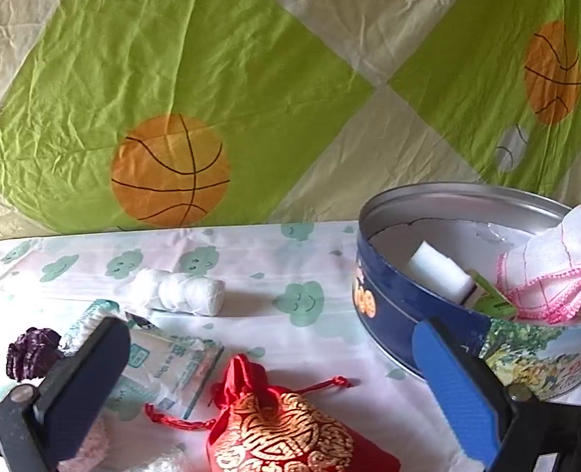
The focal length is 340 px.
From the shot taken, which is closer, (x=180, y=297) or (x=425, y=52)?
(x=180, y=297)

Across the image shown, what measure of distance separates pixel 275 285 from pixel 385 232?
0.133m

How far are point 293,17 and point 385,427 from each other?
0.369 metres

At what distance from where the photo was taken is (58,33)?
276 millimetres

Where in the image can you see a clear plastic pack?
(160,363)

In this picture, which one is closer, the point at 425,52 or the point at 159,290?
the point at 159,290

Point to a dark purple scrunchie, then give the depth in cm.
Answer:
[29, 352], 18.4 cm

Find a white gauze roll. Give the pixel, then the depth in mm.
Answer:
(185, 290), 272 mm

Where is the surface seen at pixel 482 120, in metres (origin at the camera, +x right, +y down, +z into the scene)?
(0.266, -0.154, 0.394)

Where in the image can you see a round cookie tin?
(553,357)

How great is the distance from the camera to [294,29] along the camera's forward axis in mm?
311

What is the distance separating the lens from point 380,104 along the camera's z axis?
37.3 centimetres

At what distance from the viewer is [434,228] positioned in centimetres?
38.2

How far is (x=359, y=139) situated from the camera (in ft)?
1.300

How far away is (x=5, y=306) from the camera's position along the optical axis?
0.274 metres

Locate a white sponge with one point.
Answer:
(439,271)

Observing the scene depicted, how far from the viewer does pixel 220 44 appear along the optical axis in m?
0.310

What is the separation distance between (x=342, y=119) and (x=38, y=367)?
0.385 meters

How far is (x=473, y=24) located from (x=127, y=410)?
53.4cm

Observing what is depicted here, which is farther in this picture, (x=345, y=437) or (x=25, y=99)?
(x=25, y=99)

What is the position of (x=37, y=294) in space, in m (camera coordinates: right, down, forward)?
(-0.281, 0.069, 0.300)

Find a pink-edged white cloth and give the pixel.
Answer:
(564, 271)

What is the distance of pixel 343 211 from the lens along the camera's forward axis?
1.465ft
